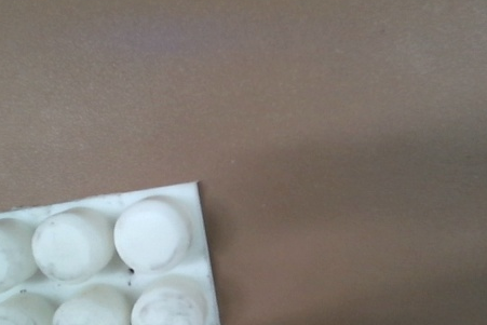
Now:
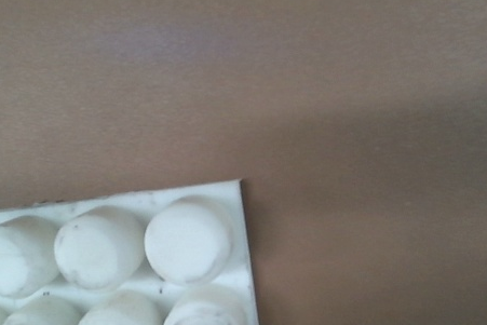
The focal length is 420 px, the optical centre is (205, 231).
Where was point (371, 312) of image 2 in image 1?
[247, 299]
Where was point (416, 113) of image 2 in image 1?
[259, 128]
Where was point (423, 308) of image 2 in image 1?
[289, 292]
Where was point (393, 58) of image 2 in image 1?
[235, 85]
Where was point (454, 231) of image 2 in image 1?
[303, 224]
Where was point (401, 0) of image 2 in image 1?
[234, 39]
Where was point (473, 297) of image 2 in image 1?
[328, 279]
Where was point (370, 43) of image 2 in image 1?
[216, 74]
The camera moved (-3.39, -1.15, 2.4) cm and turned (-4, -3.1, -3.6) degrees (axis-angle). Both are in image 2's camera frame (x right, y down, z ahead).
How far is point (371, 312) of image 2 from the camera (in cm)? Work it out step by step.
Match in image 1: (247, 299)
Lens distortion: small
Corrected for the turn = (247, 299) rotated by (4, 3.1, 3.6) degrees = (266, 273)
Parallax in x = 266 − 371 = -105 px
Pixels from centre = 266 − 205 = 61 px
Depth = (focal length × move right − pixels from centre × move ahead) ÷ parallax = (420 × (-3.39) − 61 × 2.4) ÷ (-105) = (-1423.8 − 146.4) ÷ (-105) = -1570.2 ÷ (-105) = 15.0 cm
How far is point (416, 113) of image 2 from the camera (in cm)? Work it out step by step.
Match in image 1: (259, 128)
Lens distortion: small
Corrected for the turn = (259, 128) rotated by (4, 3.1, 3.6) degrees = (291, 100)
Parallax in x = 291 − 416 = -125 px
Pixels from centre = 291 − 205 = 86 px
Depth = (focal length × move right − pixels from centre × move ahead) ÷ parallax = (420 × (-3.39) − 86 × 2.4) ÷ (-125) = (-1423.8 − 206.4) ÷ (-125) = -1630.2 ÷ (-125) = 13.0 cm
